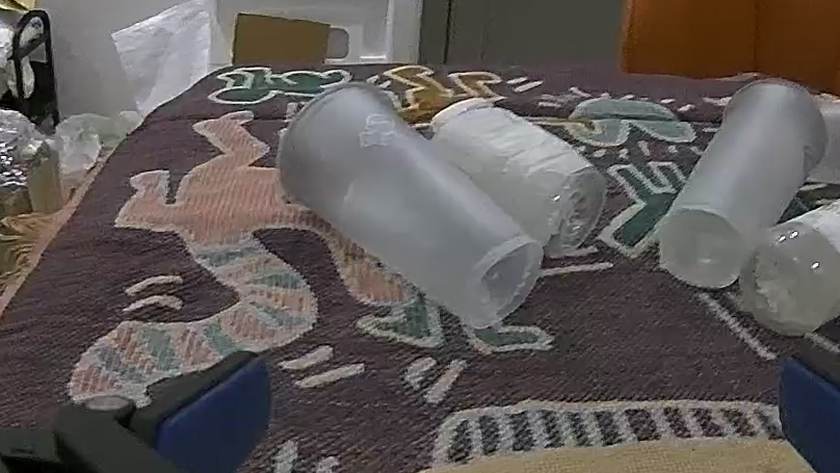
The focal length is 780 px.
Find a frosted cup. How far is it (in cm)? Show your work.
Position in the image: (371, 176)
Opposite edges: (295, 114), (531, 285)
Apparent span = √((531 - 295)² + (285 - 114)²) = 291 px
Physical span ≈ 16.1 cm
Depth = focal length × physical span / apparent span = 780 × 16.1 / 291 = 43.2 cm
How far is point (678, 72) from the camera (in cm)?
98.4
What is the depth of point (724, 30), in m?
1.023
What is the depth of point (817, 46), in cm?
106.1
